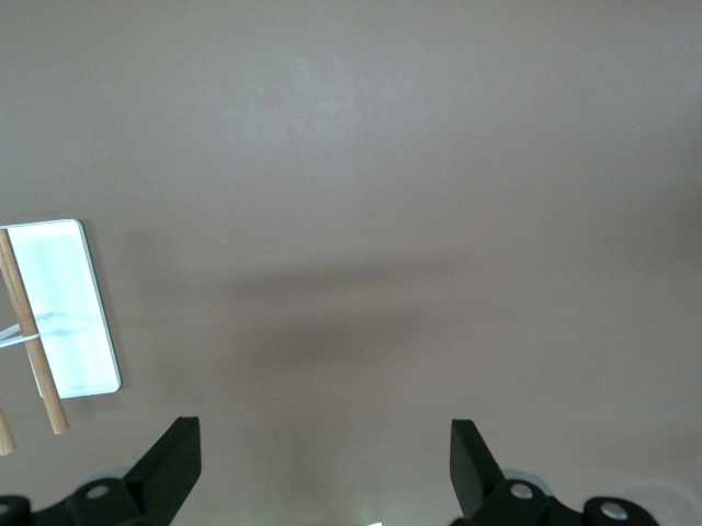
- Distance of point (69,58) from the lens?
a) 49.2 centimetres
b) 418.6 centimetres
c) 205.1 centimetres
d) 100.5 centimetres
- a
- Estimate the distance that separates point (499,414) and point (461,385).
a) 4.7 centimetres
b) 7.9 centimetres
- b
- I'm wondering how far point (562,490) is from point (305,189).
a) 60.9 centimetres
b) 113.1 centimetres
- a
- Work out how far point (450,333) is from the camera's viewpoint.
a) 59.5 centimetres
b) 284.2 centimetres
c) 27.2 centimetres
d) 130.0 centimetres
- a
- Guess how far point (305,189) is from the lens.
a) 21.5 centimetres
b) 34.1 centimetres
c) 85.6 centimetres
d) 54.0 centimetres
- d
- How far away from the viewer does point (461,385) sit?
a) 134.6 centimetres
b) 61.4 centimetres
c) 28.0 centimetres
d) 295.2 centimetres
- b
